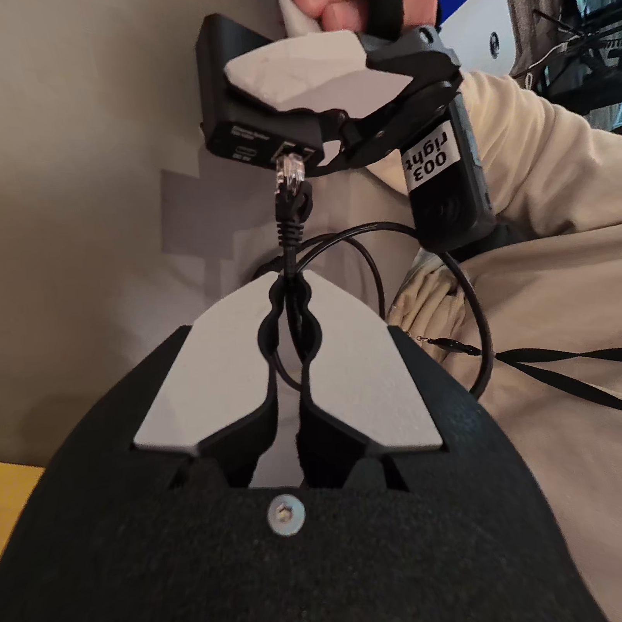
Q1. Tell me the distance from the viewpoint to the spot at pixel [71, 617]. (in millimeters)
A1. 39 millimeters, roughly.

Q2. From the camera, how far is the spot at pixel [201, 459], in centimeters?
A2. Roughly 6.0 centimeters from the viewpoint.

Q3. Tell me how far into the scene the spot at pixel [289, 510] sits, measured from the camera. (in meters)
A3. I'd say 0.052 meters.

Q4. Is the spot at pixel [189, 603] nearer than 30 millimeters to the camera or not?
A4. No.

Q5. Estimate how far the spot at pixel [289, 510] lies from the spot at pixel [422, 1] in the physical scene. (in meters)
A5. Around 0.194 meters.

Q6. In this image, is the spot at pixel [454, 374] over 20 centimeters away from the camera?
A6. Yes.

